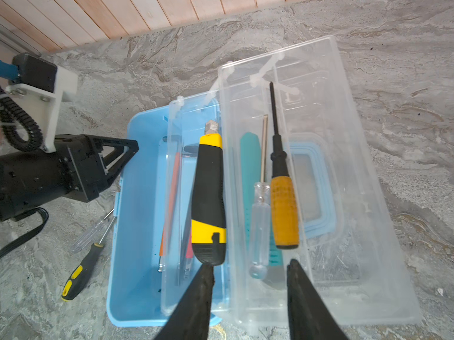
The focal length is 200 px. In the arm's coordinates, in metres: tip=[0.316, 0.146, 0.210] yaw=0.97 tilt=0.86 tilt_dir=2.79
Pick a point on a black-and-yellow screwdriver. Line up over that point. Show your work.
Black-and-yellow screwdriver: at (79, 279)
Where the gripper would land: (282, 250)
Error right in the image ≈ -0.320 m
Error up in the image ≈ -0.042 m
Image right, in the arm's axes = (cos(yaw), sin(yaw)) = (cos(0.97), sin(0.97)) = (0.565, 0.825)
Image up, in the arm's axes = (-sin(yaw), cos(yaw)) = (-0.825, 0.565)
Move = error right × image right + error up × image up = -0.320 × (0.565, 0.825) + (-0.042) × (-0.825, 0.565) = (-0.146, -0.288) m
New position = tip + move = (0.316, 0.146) + (-0.146, -0.288) = (0.170, -0.142) m
Distance to move = √((-0.146)² + (-0.288)²) = 0.323 m
Lined up to begin with (within 0.02 m)? 0.323 ≥ 0.02, so no
